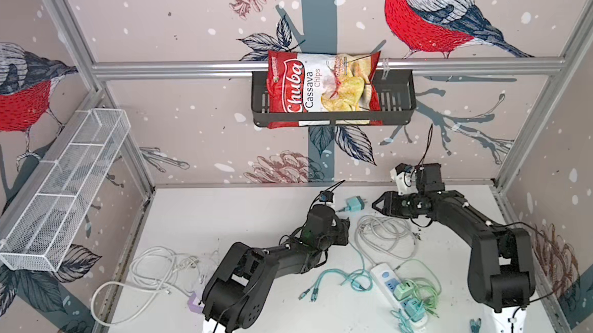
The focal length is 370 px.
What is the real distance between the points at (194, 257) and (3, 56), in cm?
60.2
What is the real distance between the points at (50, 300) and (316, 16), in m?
0.900
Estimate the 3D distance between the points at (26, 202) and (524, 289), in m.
0.926
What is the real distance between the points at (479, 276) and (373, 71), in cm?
55.1
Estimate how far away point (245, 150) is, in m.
1.197
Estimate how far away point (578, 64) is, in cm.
94.3
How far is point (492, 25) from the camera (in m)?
0.919
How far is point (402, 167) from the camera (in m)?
1.016
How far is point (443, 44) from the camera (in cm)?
95.4
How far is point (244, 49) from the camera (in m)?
0.947
